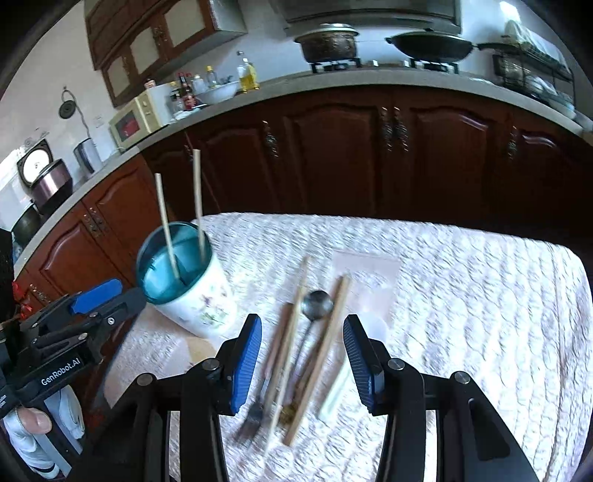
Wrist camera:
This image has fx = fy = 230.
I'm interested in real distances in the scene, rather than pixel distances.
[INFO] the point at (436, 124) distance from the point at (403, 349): 65.3 centimeters.
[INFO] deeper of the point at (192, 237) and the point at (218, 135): The point at (218, 135).
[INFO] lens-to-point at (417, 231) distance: 30.1 centimeters.
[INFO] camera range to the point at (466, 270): 25.9 centimeters.
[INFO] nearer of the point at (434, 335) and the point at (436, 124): The point at (434, 335).
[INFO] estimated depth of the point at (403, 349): 24.0 centimeters.
